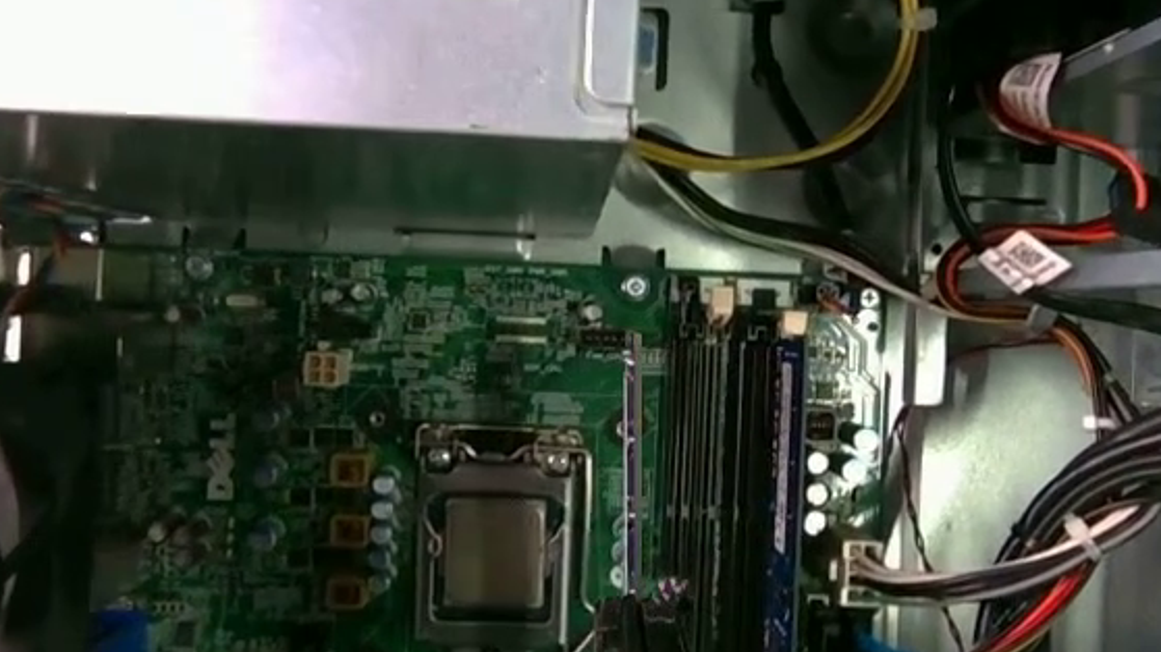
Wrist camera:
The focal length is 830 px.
Check the length of the CPU socket at [497, 489]. I need it in millimeters.
I make the CPU socket at [497, 489] about 66 mm.

Does the CPU socket at [497, 489] stretch wider than 23 mm? True or false?
true

What's the distance to the CPU socket at [497, 489] from the camera position in millimeters?
Roughly 247 mm from the viewpoint.

